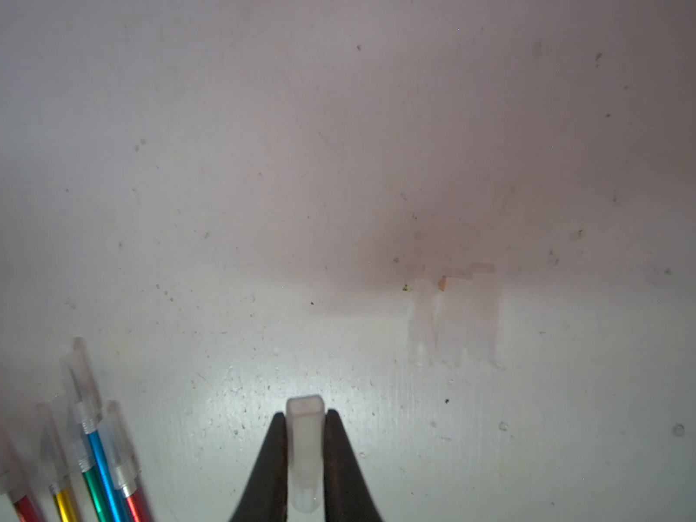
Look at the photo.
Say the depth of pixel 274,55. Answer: 148 mm
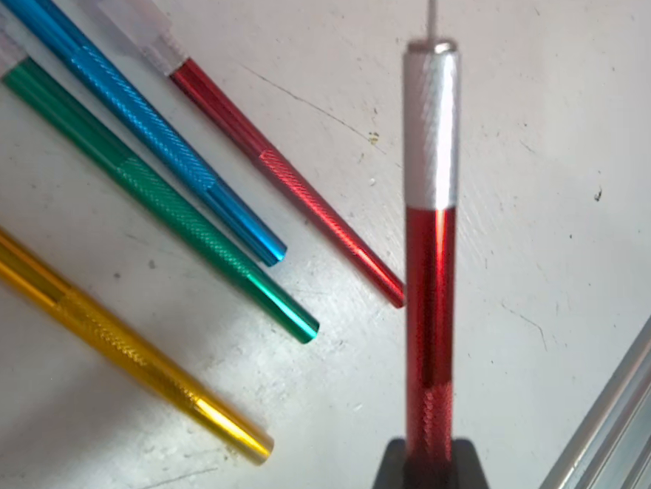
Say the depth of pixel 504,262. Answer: 188 mm
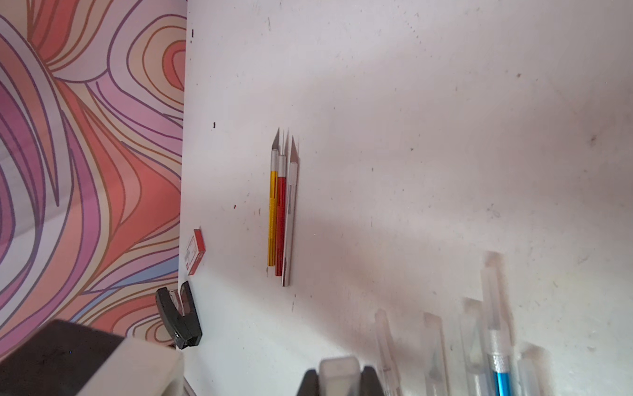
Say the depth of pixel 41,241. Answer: 556 mm
